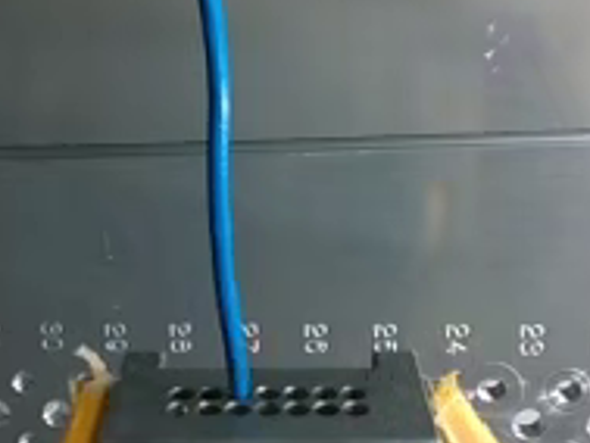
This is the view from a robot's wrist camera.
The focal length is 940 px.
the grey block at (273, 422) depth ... 111 millimetres
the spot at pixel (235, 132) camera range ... 262 millimetres
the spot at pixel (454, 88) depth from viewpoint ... 254 millimetres
